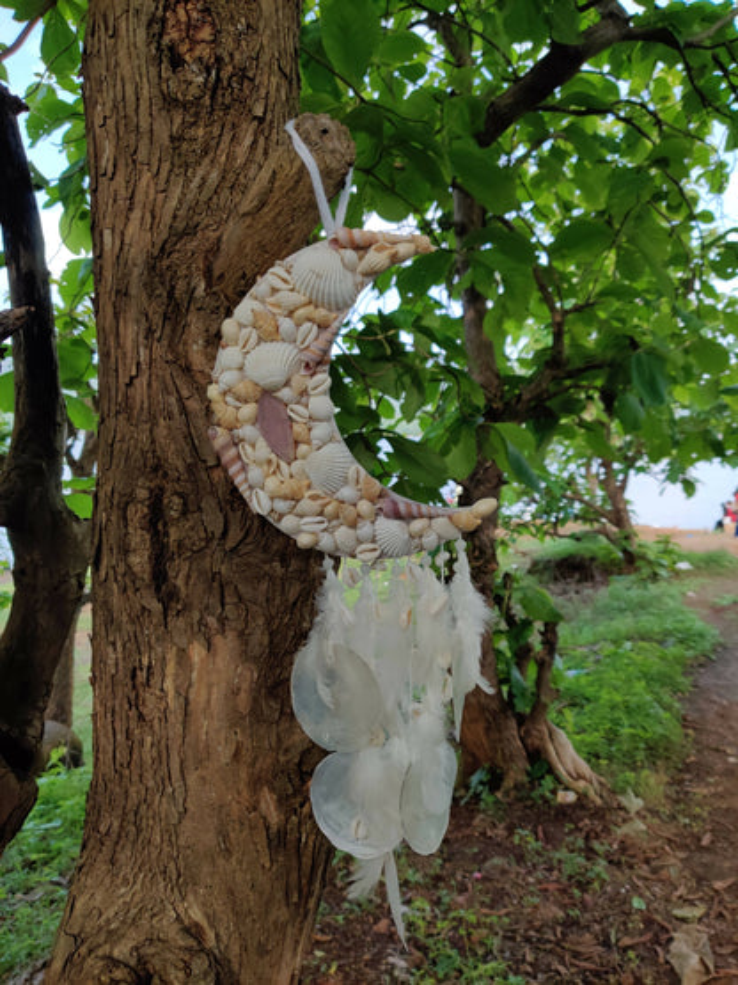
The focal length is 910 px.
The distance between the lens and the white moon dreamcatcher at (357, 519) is 64.8 centimetres.
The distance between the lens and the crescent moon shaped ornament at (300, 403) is 65.1 centimetres.
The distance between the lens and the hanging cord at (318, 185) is 65.3 centimetres.
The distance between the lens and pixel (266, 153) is 68.0 centimetres.
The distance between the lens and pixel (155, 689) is 67.0 centimetres.
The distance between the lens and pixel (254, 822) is 65.8 centimetres.
